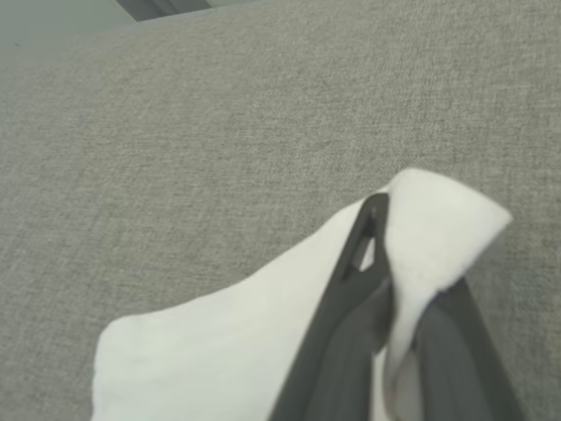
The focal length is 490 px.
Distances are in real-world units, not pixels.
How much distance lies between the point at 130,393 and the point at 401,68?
112 mm

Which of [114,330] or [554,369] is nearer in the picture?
[554,369]

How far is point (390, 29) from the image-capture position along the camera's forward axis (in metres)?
0.147

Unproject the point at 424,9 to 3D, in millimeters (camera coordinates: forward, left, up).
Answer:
(145, -45, 63)

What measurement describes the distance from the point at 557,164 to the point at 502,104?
0.022 m

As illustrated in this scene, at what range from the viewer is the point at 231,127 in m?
0.159

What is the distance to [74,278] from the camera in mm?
161

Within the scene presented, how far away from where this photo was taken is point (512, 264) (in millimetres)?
100

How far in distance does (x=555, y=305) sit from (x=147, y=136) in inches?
5.44

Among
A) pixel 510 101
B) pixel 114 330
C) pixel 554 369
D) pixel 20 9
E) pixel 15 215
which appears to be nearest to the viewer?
pixel 554 369

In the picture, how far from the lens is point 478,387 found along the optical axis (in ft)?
0.201

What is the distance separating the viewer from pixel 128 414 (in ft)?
0.430

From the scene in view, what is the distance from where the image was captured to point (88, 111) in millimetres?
203

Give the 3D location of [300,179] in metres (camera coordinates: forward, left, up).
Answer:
(0.137, -0.006, 0.009)

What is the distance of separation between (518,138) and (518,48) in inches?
1.17

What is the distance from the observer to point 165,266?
14.7cm

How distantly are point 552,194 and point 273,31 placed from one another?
0.117 metres

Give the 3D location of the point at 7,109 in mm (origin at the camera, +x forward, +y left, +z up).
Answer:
(233, 117, 44)

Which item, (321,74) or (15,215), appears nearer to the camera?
(321,74)

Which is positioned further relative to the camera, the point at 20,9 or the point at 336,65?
the point at 20,9

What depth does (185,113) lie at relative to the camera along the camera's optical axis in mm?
174

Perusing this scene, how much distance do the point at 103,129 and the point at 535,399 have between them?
0.542 feet

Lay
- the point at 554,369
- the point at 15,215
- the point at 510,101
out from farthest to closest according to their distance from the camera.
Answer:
the point at 15,215 → the point at 510,101 → the point at 554,369
